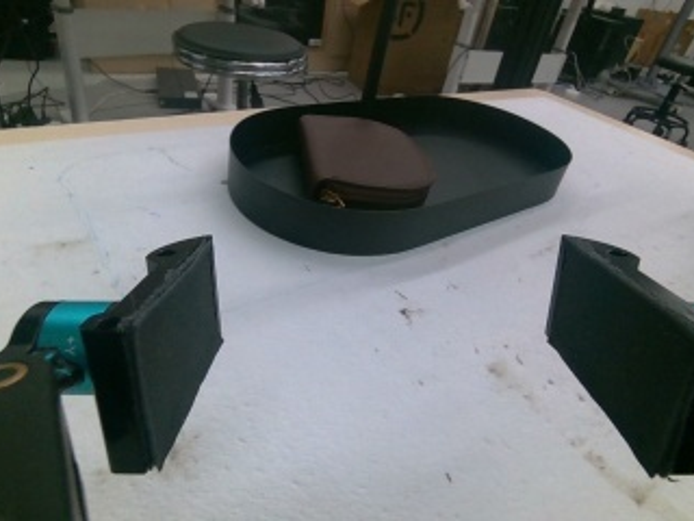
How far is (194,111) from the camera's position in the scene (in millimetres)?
1971

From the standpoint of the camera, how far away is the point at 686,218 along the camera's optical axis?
39.8 centimetres

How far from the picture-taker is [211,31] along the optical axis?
1.116 m

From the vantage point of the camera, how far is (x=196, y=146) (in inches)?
13.83

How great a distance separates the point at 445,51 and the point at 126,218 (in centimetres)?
256.3

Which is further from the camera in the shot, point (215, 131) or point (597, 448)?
point (215, 131)

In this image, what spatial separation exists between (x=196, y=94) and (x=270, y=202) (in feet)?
6.652

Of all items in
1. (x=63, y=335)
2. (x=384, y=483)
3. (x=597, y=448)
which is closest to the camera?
(x=63, y=335)

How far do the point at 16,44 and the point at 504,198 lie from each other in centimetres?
250.2

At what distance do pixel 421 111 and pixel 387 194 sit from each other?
7.60 inches

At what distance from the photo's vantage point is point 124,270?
0.230 metres

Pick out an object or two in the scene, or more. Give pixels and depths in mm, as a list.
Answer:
- black oval tray (491, 207): 319 mm

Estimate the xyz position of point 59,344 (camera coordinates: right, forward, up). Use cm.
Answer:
(-4.8, 7.7, -1.4)

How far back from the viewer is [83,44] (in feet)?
4.903

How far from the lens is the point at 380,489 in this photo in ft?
0.534

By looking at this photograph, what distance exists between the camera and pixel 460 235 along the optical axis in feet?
1.020

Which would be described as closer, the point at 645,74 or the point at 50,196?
the point at 50,196

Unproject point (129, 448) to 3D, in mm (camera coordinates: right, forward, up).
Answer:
(-33, 71, -28)
